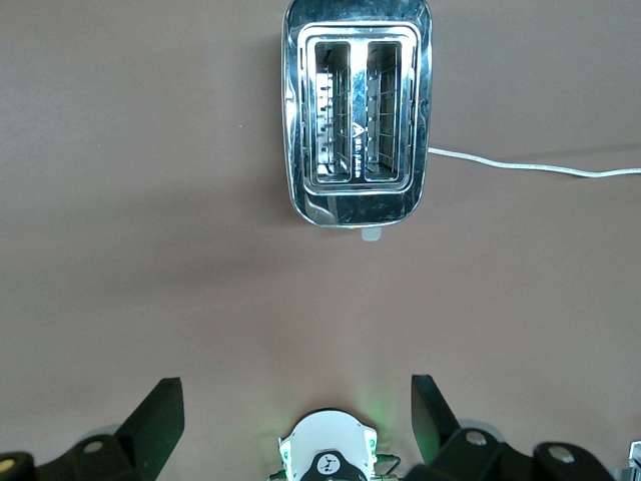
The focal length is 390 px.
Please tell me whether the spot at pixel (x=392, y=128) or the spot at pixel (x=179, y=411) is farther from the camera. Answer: The spot at pixel (x=392, y=128)
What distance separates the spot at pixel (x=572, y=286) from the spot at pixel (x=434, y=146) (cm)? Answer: 36.2 cm
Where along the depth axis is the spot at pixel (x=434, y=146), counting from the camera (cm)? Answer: 59.2 cm
